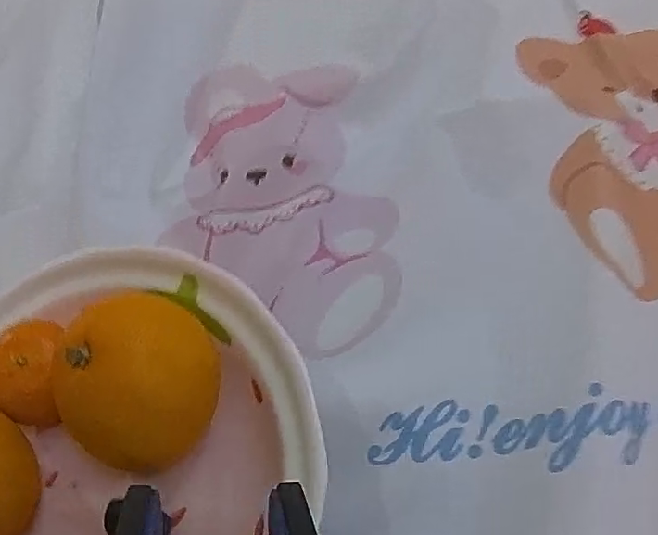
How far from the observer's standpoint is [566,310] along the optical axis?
17.4cm

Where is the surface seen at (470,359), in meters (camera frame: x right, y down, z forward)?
(0.046, 0.028, 0.179)

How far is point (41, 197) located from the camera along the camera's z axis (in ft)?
0.874

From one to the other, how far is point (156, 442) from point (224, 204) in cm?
10.7

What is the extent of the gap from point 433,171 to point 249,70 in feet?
0.377

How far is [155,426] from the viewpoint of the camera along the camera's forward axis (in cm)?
17.0

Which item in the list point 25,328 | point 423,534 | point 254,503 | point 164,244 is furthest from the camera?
point 164,244

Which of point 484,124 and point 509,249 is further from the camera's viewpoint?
point 484,124

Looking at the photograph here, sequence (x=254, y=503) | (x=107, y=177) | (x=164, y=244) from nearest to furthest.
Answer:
(x=254, y=503)
(x=164, y=244)
(x=107, y=177)

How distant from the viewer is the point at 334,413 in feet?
0.606

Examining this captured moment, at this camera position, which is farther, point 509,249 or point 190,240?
point 190,240

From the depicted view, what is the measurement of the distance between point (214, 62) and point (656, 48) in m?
0.220

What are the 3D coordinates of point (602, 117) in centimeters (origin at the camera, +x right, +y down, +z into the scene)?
(11.1, -6.2, 20.5)

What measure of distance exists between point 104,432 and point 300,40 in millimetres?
208

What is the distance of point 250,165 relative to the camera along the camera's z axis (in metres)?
0.242

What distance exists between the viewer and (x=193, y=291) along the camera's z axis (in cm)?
21.1

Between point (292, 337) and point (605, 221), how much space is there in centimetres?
12.1

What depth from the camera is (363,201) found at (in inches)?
8.64

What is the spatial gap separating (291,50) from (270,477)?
0.659 ft

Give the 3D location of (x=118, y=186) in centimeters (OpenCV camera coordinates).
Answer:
(-9.9, -4.1, 26.0)

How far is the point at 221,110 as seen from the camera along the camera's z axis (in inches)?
10.48

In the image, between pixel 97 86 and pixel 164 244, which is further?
pixel 97 86

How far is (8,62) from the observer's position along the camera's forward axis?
333 mm
